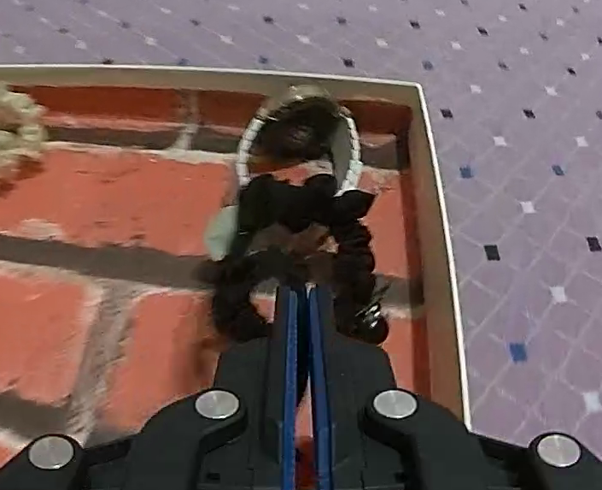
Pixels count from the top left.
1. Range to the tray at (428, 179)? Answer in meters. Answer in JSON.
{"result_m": 0.210}
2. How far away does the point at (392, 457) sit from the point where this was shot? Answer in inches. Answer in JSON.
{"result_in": 3.0}
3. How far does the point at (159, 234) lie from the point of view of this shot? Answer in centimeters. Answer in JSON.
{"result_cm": 22.3}
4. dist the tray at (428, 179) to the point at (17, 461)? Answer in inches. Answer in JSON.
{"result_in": 7.2}
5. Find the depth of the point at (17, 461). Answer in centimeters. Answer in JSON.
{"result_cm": 6.6}
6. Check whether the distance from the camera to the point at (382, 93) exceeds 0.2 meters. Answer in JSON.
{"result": true}
